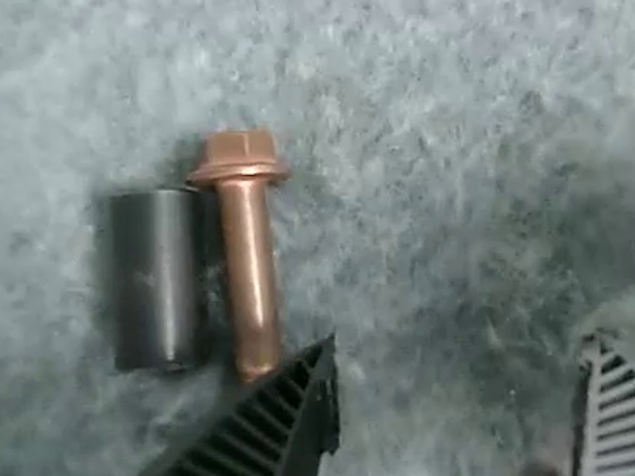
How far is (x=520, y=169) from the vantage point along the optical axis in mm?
137

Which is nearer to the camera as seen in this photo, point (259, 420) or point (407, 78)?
point (259, 420)

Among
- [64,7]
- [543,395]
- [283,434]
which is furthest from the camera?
[64,7]

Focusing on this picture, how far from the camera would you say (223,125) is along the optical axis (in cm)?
14.7

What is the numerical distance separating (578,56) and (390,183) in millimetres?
45

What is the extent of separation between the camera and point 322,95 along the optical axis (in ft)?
0.474

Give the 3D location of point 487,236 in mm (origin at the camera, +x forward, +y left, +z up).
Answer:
(136, -34, 0)

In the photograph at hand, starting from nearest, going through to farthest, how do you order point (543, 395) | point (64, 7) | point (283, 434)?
point (283, 434) < point (543, 395) < point (64, 7)

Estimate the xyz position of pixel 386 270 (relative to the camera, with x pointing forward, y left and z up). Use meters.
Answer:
(0.139, -0.014, -0.007)

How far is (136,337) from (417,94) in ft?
0.236

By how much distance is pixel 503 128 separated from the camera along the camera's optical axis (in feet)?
0.453

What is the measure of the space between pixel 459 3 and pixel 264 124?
4.6 centimetres

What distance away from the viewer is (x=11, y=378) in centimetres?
14.8

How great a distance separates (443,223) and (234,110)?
0.049m

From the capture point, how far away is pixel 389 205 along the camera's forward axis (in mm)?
140

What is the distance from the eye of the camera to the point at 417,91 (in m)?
0.142

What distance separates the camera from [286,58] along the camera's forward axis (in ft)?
0.480

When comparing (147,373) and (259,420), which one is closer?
(259,420)

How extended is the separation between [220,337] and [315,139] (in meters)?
0.044

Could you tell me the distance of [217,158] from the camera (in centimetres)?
13.2

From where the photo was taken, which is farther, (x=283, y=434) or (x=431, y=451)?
(x=431, y=451)

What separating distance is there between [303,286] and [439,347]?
30 millimetres

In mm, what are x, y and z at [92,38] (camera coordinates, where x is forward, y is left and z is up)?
(153, 47, 42)
